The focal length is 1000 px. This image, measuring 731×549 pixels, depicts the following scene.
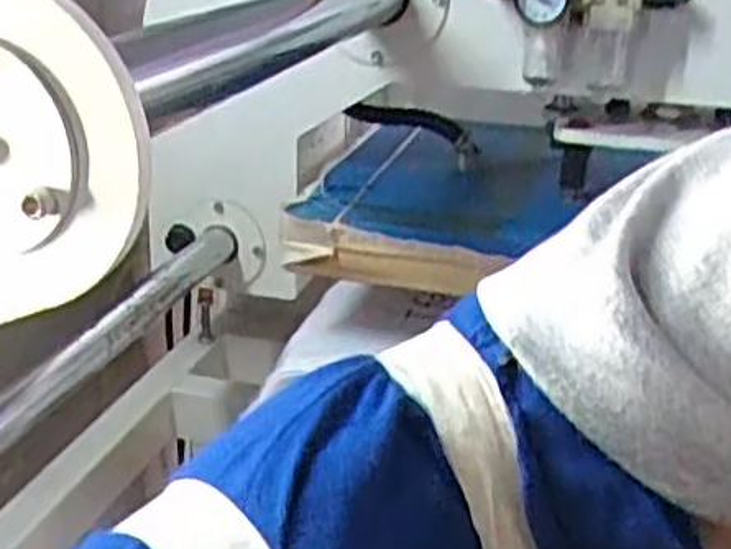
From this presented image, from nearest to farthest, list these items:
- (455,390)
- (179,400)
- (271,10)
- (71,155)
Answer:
1. (455,390)
2. (71,155)
3. (271,10)
4. (179,400)

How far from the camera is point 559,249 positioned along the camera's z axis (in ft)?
0.773

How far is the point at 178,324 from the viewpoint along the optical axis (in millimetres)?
1143

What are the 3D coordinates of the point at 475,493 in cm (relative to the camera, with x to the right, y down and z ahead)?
(2.2, 4.3, 20.0)

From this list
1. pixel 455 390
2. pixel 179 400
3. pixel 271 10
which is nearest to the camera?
pixel 455 390

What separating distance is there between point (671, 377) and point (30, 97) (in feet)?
0.769

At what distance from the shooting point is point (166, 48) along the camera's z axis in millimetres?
467

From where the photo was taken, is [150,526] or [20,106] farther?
[20,106]

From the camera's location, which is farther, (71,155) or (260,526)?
(71,155)

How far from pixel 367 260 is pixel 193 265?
19.9 cm

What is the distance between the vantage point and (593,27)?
762mm

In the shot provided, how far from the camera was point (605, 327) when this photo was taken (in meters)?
0.205

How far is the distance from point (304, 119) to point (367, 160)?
4.33 inches

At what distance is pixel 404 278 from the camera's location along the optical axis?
0.829 m

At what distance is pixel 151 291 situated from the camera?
85.4 cm

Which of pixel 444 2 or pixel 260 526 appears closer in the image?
pixel 260 526

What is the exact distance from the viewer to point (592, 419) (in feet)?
0.665

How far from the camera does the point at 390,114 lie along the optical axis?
1.005 metres

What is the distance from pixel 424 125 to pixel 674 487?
0.859m

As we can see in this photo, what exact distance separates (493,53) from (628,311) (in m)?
0.693

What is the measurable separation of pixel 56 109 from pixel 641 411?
222mm

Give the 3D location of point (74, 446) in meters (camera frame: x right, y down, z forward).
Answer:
(-0.277, 0.164, 0.941)

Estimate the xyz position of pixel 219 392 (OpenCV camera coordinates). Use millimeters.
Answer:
(-154, 124, 1047)
